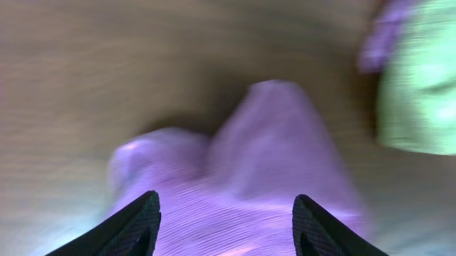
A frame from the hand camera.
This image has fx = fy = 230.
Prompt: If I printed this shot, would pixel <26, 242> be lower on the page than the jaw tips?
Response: yes

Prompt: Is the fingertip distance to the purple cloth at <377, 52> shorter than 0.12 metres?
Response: no

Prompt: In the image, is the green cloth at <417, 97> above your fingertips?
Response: yes

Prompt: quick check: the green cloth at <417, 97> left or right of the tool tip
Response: right

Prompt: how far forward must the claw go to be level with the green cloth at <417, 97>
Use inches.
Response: 4.6 inches

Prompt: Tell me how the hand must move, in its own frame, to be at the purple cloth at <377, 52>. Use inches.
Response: right by 5.7 inches, up by 1.8 inches, forward by 6.3 inches

